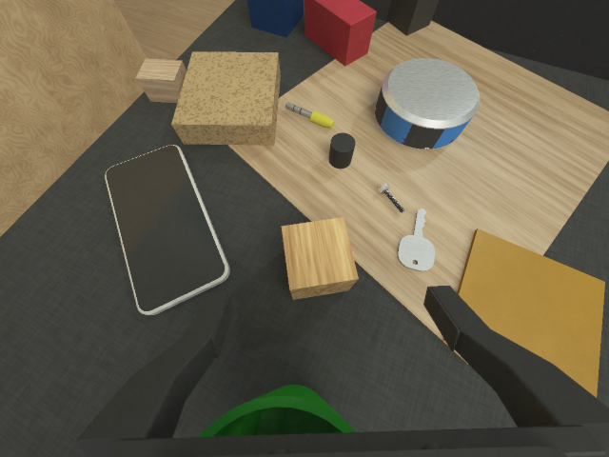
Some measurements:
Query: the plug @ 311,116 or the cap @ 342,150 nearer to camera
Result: the cap
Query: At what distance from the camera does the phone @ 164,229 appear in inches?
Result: 8.2 inches
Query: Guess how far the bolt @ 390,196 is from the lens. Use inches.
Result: 8.6 inches
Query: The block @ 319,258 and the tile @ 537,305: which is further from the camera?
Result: the tile
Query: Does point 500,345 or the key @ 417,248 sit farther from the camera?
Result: the key @ 417,248
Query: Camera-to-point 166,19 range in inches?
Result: 55.6 inches
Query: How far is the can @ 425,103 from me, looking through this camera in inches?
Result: 8.7 inches
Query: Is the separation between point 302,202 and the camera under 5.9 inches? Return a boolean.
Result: false
